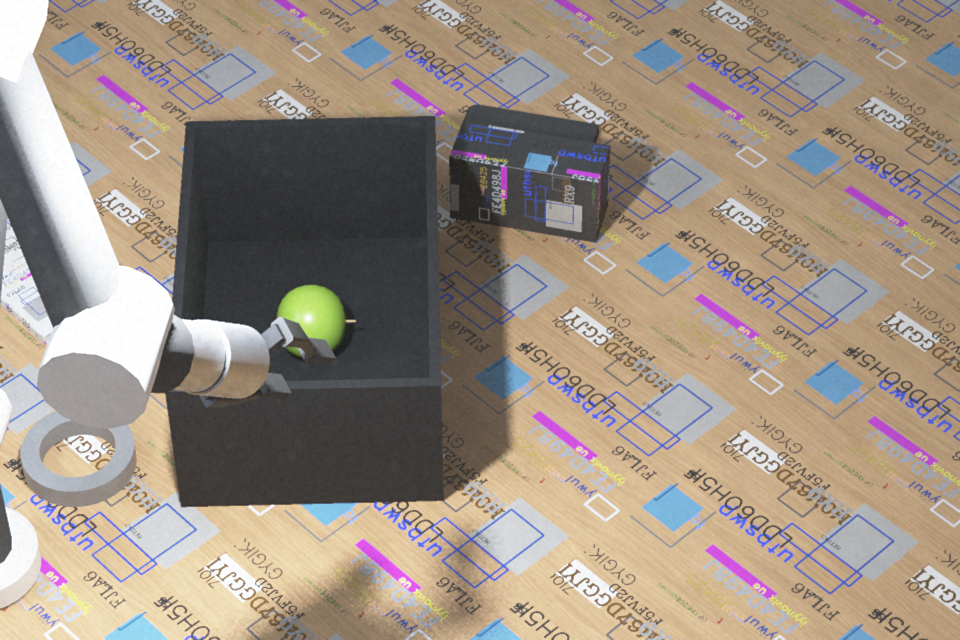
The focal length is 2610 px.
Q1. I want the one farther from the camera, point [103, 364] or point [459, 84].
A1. Point [459, 84]

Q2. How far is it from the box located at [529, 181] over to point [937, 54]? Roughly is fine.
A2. About 0.6 m

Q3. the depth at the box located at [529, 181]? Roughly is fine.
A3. About 2.8 m

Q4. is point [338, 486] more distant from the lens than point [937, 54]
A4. No

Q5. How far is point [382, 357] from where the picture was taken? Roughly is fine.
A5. About 2.7 m

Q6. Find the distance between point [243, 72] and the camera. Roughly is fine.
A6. About 3.0 m

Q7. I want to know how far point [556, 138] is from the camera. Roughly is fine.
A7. About 2.8 m

